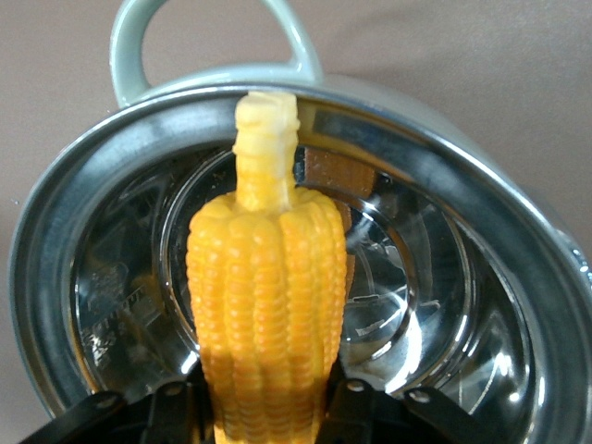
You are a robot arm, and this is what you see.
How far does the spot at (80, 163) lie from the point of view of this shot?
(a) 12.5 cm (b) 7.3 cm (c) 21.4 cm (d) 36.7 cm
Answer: (a) 12.5 cm
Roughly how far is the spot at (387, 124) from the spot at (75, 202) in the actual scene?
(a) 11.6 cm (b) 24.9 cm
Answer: (a) 11.6 cm
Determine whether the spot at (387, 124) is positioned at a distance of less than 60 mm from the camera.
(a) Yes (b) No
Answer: (b) No
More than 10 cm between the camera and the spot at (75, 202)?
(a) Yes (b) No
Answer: (a) Yes
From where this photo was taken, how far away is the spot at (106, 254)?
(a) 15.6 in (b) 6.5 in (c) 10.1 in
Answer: (b) 6.5 in
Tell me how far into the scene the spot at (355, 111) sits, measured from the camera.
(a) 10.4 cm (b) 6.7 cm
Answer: (a) 10.4 cm
